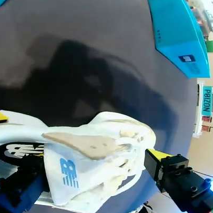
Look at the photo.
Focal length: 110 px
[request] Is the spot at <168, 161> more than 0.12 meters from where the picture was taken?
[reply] no
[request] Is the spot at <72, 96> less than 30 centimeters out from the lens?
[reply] yes
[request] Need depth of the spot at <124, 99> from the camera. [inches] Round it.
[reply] 9 inches
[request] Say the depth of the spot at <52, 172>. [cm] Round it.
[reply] 6 centimeters
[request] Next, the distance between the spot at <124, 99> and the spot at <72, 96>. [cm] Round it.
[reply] 11 centimeters
